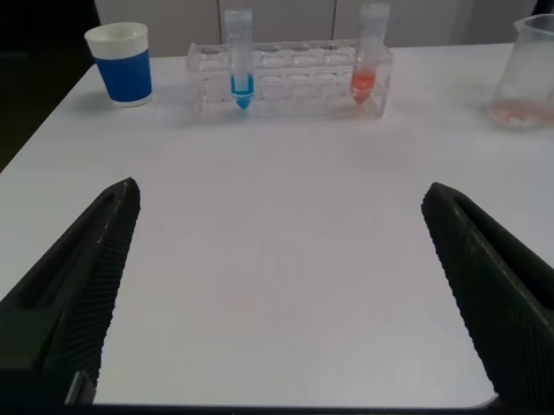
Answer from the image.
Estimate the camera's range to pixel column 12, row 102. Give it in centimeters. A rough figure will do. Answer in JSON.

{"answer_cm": 216}

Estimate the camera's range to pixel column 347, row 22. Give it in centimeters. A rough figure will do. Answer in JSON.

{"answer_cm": 129}

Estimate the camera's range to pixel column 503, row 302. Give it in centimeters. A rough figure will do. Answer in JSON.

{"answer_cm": 8}

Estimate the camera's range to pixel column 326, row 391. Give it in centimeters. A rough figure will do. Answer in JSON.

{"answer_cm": 22}

